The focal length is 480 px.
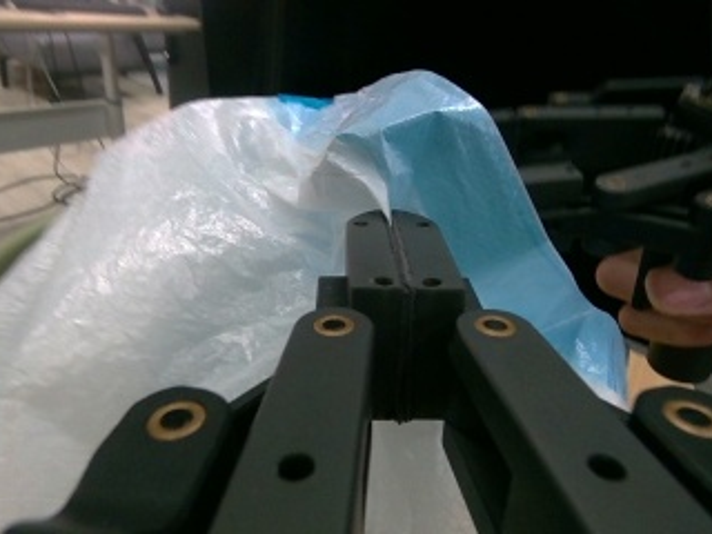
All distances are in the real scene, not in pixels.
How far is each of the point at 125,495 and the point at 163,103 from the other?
11.922 ft

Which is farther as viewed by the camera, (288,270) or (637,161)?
(637,161)

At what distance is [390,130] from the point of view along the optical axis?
12.9 centimetres

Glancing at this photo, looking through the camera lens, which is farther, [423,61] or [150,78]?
[150,78]

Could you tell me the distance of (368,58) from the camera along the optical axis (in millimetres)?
1393

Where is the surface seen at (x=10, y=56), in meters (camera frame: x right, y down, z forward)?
(-2.194, -1.335, 3.023)

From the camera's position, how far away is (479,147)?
0.132 m

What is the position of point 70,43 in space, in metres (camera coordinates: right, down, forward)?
(-1.520, -1.190, 2.535)

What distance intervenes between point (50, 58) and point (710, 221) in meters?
3.241

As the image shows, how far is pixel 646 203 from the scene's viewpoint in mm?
135

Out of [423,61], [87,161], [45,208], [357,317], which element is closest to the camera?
[357,317]

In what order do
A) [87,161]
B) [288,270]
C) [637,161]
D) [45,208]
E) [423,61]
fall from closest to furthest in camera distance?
[288,270] → [637,161] → [423,61] → [45,208] → [87,161]

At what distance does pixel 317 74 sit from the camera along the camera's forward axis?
154.8 cm

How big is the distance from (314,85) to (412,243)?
1593 millimetres

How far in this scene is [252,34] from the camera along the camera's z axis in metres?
1.592

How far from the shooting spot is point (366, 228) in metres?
0.111

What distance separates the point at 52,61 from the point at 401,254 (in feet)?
10.559

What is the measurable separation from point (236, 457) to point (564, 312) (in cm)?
10.5

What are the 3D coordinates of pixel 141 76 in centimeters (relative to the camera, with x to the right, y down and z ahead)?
(-161.2, -143.0, 359.2)

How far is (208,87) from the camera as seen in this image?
1.703 m

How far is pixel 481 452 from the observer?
2.86 inches

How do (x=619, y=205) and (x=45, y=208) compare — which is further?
(x=45, y=208)

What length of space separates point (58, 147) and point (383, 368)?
107.89 inches
